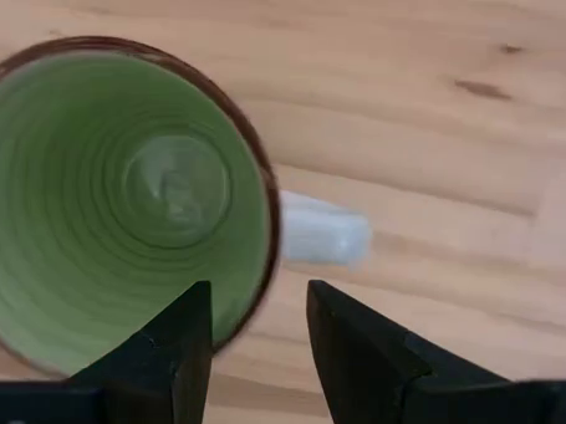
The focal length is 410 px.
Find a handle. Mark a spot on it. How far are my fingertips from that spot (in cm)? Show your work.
Where the fingertips would meet: pixel (265, 296), depth ~ 10.9 cm
Handle: pixel (327, 233), depth ~ 21.2 cm
Forward = object depth - fingertip depth = 21.2 - 10.9 = 10.3 cm
Right of the fingertips ~ 4.3 cm
Down from the fingertips ~ -1.6 cm
Total distance = sqrt(forward**2 + right**2 + down**2) = sqrt(10.3**2 + 4.3**2 + (-1.6)**2) = 11.3 cm
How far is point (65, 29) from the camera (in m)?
0.204
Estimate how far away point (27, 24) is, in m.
0.205
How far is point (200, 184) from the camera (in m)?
0.201
